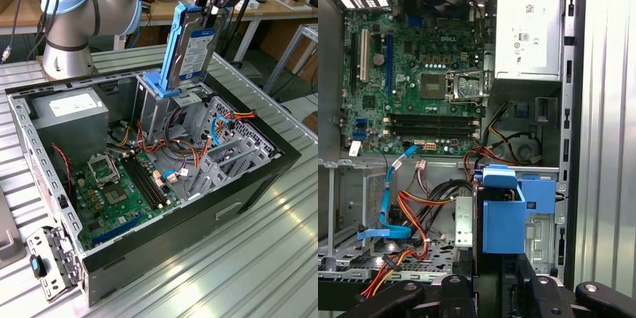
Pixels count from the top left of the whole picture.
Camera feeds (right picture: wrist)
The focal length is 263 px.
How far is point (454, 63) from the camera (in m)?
0.444
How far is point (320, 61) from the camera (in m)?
0.389
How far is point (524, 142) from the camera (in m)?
0.461
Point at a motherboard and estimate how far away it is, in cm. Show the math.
Pixel: (422, 74)
Opposite edges: (343, 81), (479, 86)
Apparent size = √((479 - 343)² + (86 - 81)²) = 136 px
Actual size ≈ 23.3 cm
Distance = focal length · actual size / apparent size = 263 · 23.3 / 136 = 45.1 cm
